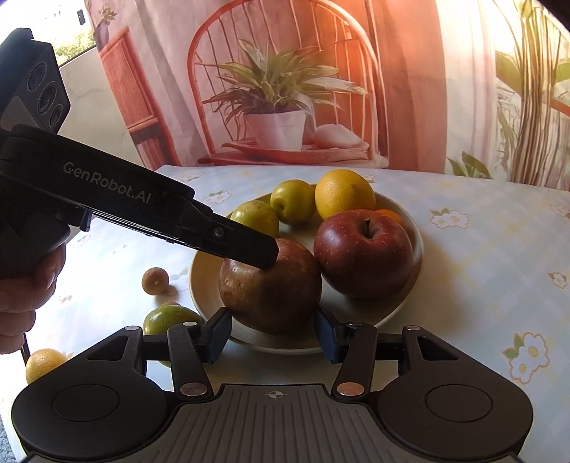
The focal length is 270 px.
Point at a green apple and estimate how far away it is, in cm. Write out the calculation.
Pixel: (291, 201)
Opposite edges: (270, 204), (314, 200)
Span in the image = sqrt((314 - 270)**2 + (204 - 200)**2) = 44 px
Actual span ~ 4.3 cm
Distance from the camera = focal length * actual span / span in the image = 270 * 4.3 / 44 = 26.4 cm
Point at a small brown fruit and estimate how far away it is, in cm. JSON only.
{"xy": [155, 279], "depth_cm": 23.4}
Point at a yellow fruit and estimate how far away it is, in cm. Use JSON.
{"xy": [341, 190], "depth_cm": 21.6}
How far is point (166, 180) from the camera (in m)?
0.09
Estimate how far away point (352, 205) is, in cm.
21.2
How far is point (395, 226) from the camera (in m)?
0.16
